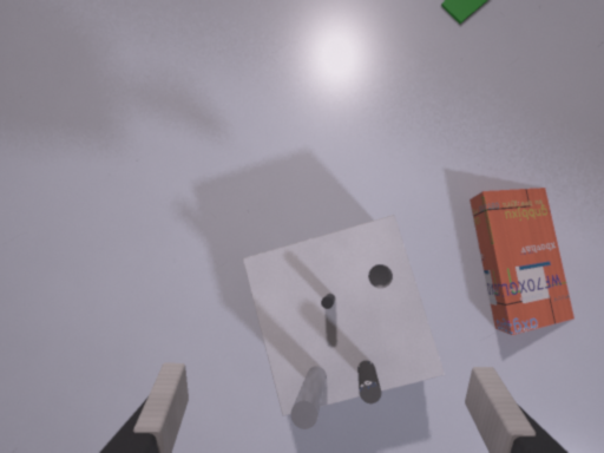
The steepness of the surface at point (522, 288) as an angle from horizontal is 30 degrees.
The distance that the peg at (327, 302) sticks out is 1 inch.
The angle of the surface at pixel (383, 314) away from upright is 90 degrees.
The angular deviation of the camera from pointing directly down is 9 degrees.
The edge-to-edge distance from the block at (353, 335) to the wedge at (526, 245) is 2 inches.
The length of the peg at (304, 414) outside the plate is 2 inches.
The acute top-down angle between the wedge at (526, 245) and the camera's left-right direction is 82 degrees.
